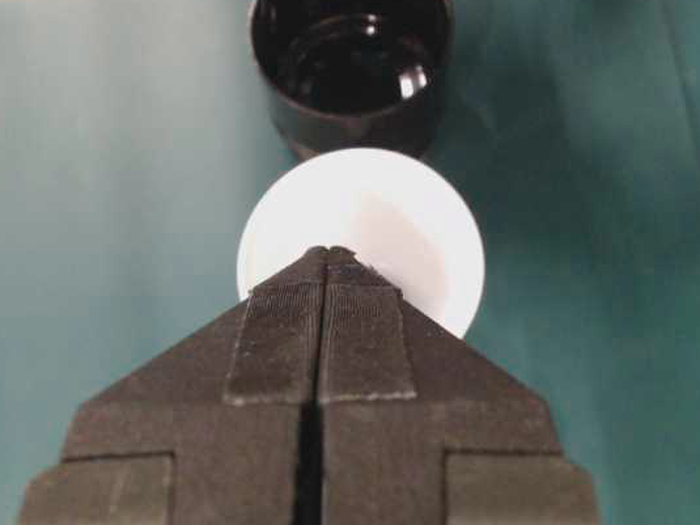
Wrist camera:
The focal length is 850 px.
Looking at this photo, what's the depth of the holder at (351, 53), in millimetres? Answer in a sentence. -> Seen from the camera, the holder at (351, 53) lies at a depth of 361 mm.
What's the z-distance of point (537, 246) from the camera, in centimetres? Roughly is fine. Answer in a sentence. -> Point (537, 246) sits 35 cm from the camera.
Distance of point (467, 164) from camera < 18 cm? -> nope
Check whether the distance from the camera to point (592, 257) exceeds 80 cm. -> nope
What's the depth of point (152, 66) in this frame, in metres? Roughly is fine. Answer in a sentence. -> From where the picture was taken, point (152, 66) is about 0.38 m away.
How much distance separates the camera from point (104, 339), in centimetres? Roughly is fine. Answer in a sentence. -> Point (104, 339) has a depth from the camera of 35 cm.
